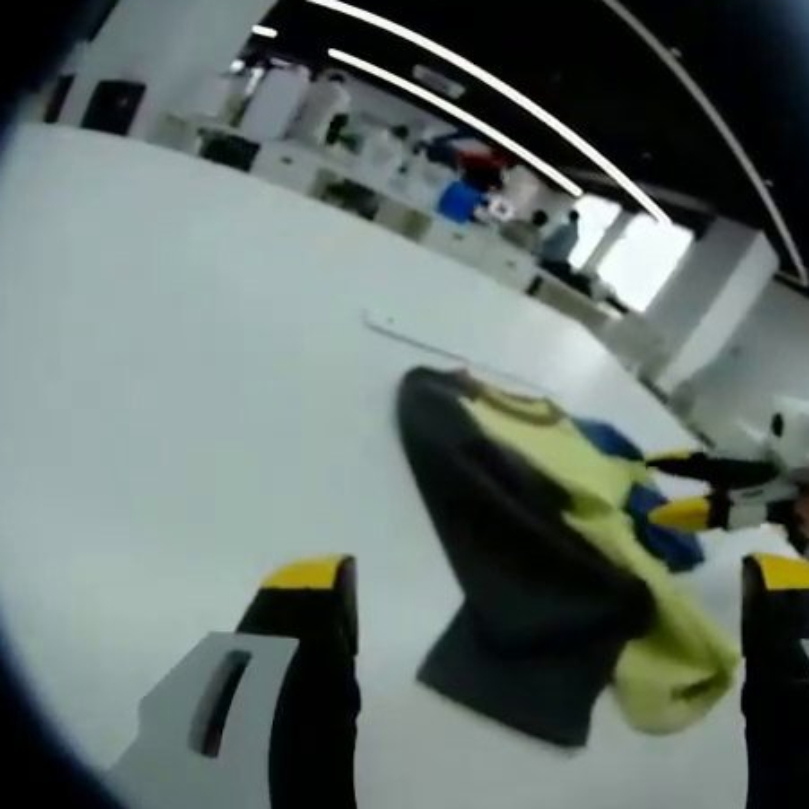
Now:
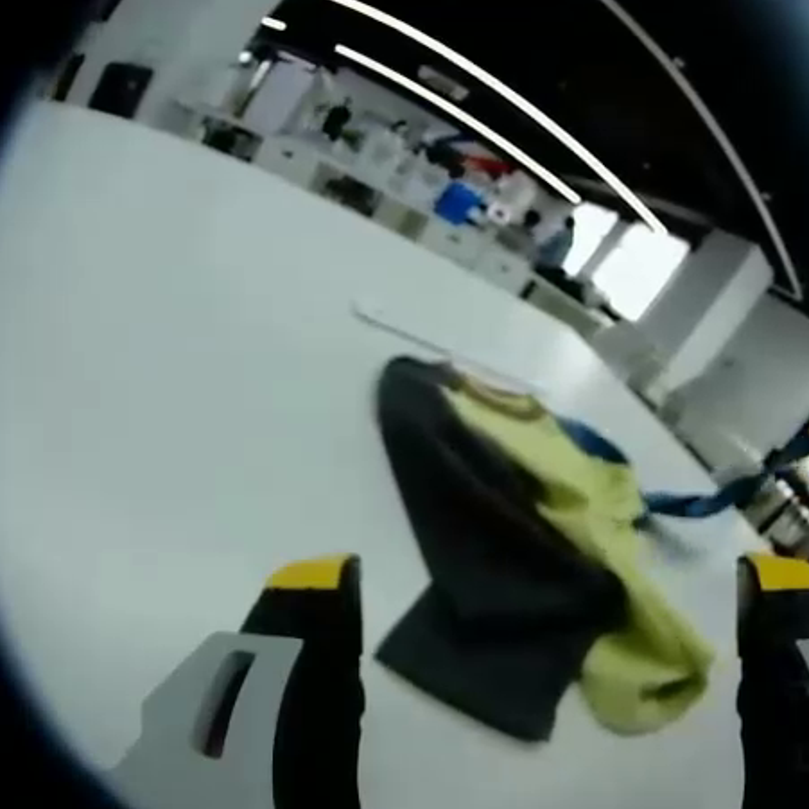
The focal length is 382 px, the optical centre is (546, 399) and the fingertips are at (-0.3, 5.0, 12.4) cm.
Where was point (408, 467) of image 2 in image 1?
[432, 482]
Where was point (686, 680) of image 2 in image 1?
[712, 679]
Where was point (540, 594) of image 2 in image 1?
[569, 604]
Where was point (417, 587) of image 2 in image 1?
[451, 605]
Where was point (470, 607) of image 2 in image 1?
[502, 621]
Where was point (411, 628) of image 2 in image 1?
[448, 647]
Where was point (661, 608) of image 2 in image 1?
[686, 610]
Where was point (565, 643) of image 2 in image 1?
[596, 650]
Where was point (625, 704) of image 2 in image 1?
[655, 705]
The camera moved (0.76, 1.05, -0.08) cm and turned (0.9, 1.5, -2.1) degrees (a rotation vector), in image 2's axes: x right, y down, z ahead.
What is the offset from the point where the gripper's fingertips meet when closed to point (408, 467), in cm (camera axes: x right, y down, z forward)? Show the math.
Same point in image 1: (432, 482)
Lens distortion: small
Corrected for the turn = (432, 482) rotated by (-0.9, -1.5, 2.1) degrees = (417, 485)
Parallax in y = 485 - 467 = 18 px
Pixels from centre = 485 - 399 = 86 px
Depth = (focal length × move down - pixels from centre × move ahead) / parallax = (382 × 1.05 - 86 × (-0.08)) / 18 = (401.1 - (-6.88)) / 18 = 407.98 / 18 = 22.7 cm
Right of the camera ≈ -8.7 cm
Down from the camera ≈ 4.3 cm
From the fingertips = (right, down, depth) - fingertips = (-8.7, 4.3, 22.7) - (-0.3, 5.0, 12.4) = (-8.4, -0.7, 10.3) cm
Would the fingertips close on that exact spot? no
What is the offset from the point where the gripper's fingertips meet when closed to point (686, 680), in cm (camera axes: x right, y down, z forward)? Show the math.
Same point in image 1: (712, 679)
Lens distortion: too large to triangulate
Depth ≈ 17.1 cm
Right of the camera ≈ 8.4 cm
Down from the camera ≈ 16.9 cm
From the fingertips = (right, down, depth) - fingertips = (8.4, 16.9, 17.1) - (-0.3, 5.0, 12.4) = (8.7, 11.9, 4.7) cm
Would the fingertips close on that exact spot? no
